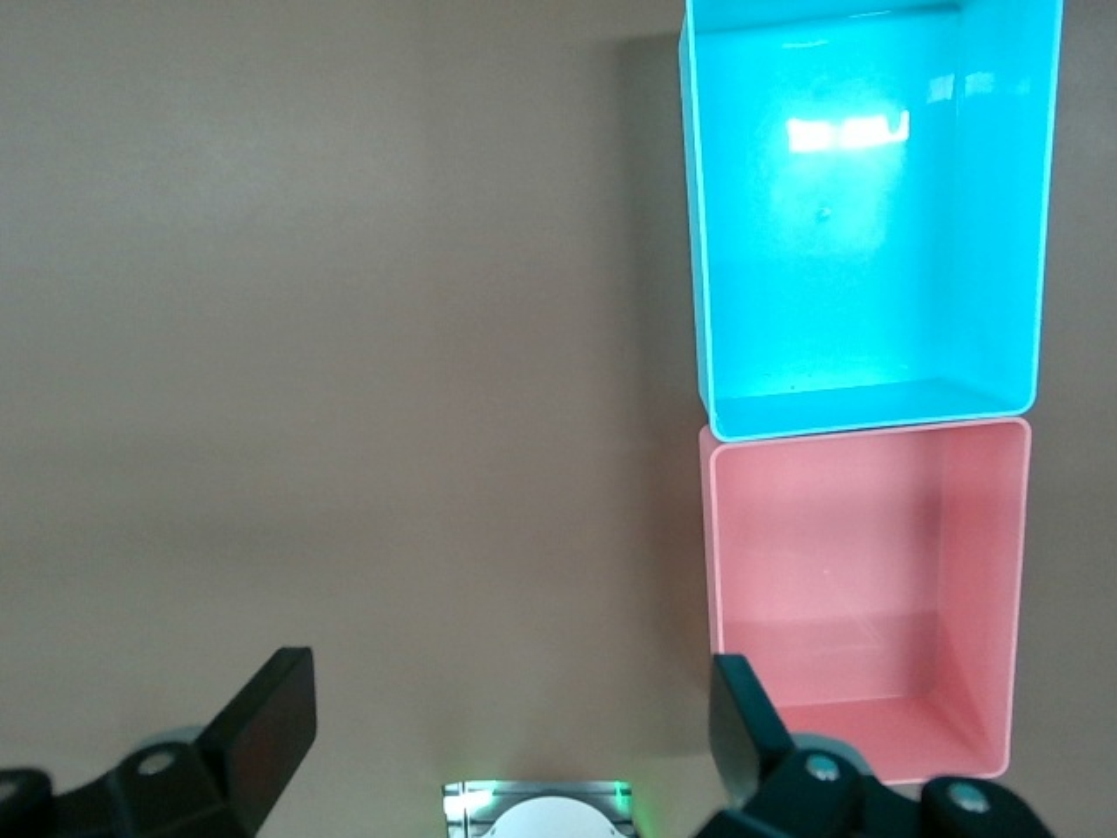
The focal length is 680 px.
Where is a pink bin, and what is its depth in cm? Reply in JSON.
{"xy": [866, 592], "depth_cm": 63.6}
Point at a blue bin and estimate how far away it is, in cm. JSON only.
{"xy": [870, 227], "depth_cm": 56.0}
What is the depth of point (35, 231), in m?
0.574
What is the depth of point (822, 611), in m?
0.642
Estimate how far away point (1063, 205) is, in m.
0.550
